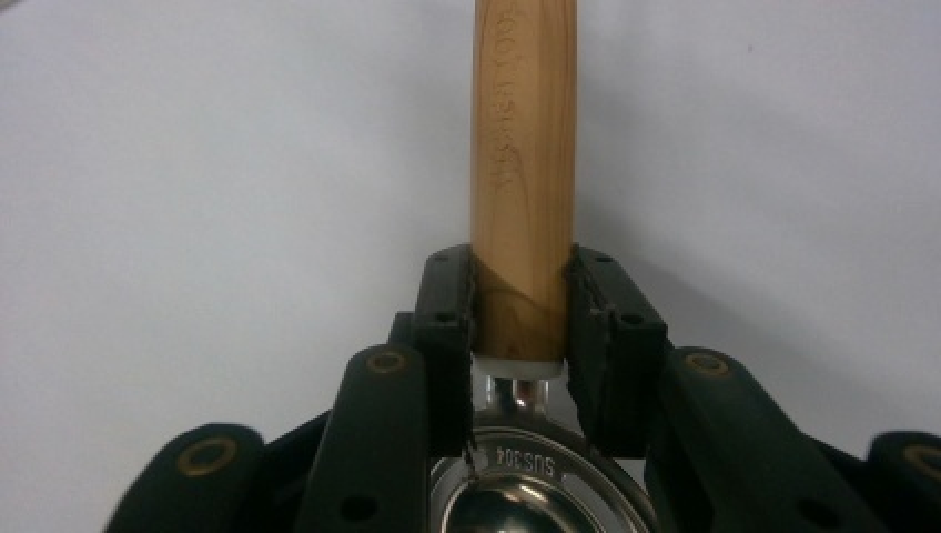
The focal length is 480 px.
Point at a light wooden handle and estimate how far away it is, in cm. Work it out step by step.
Location: (524, 38)
Edges: (473, 179), (571, 181)
Span in the image = sqrt((571 - 473)^2 + (181 - 179)^2) = 98 px
Actual span ≈ 1.9 cm
Depth = focal length * actual span / span in the image = 480 * 1.9 / 98 = 9.3 cm
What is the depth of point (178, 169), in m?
0.15
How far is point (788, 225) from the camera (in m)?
0.14
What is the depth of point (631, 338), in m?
0.07
